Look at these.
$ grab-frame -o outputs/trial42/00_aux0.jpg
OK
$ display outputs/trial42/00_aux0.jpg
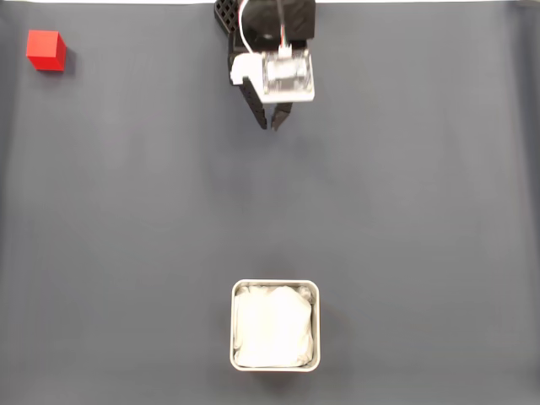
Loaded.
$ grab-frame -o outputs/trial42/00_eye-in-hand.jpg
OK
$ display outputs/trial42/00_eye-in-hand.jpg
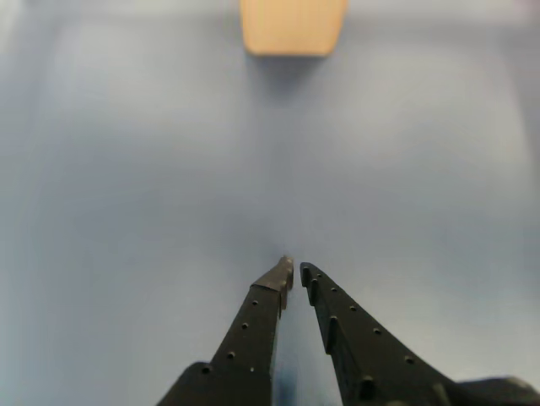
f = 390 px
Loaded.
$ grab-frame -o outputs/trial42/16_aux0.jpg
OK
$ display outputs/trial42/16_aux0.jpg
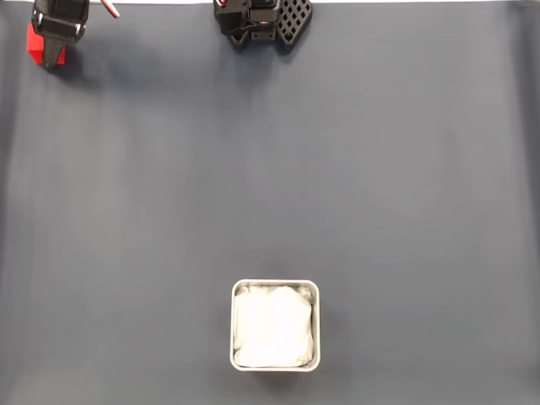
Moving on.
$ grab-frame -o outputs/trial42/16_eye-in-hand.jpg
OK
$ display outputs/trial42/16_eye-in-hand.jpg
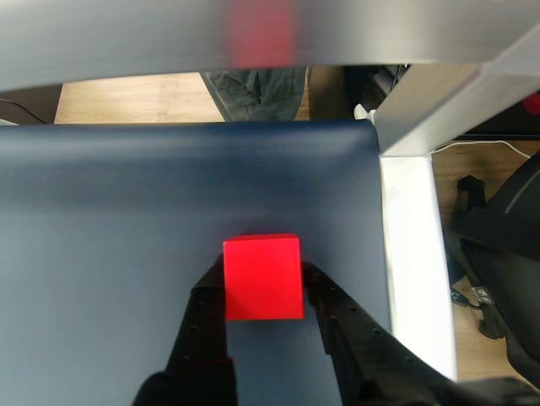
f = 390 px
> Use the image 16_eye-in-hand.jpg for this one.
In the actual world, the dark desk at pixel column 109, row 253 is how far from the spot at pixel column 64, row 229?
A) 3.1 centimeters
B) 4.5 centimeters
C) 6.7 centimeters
A
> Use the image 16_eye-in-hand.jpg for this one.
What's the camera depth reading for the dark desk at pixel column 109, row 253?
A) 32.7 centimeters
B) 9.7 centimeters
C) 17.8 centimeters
C
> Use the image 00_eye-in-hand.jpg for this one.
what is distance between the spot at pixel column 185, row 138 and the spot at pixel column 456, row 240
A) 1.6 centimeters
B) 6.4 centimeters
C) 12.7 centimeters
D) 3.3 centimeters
C
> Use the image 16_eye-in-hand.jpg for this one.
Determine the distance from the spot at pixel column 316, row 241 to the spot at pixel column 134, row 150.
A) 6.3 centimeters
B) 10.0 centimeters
B
